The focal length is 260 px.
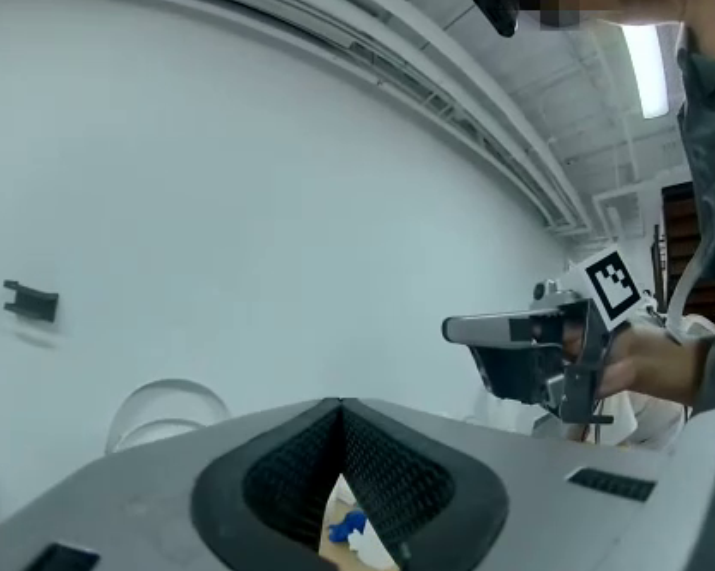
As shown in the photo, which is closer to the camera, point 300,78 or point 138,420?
point 138,420

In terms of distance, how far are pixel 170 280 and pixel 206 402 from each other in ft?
1.34

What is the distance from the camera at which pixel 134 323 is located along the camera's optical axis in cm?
64.9

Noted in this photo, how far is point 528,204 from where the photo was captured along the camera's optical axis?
2351 millimetres

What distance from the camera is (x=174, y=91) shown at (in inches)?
28.18

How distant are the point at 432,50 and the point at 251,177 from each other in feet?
4.08

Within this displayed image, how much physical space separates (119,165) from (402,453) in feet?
3.56

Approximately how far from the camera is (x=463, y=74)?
1.18 meters

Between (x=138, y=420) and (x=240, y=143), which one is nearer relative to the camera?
(x=138, y=420)

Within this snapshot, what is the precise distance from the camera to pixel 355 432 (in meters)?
0.10

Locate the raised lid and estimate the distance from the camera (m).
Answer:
(167, 410), 0.524 m

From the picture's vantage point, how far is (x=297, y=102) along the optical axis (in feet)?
3.35

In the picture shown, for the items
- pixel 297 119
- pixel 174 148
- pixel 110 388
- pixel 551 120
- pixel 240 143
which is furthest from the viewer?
pixel 551 120

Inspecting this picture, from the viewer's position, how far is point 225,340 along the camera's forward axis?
0.80m

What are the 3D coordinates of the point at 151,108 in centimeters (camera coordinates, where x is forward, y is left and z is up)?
(67.2, 75.6, 66.0)

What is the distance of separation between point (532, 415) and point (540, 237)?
1758mm

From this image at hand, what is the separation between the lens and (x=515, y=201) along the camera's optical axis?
7.061 feet

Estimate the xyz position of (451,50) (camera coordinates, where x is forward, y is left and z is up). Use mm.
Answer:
(971, -489, 1139)
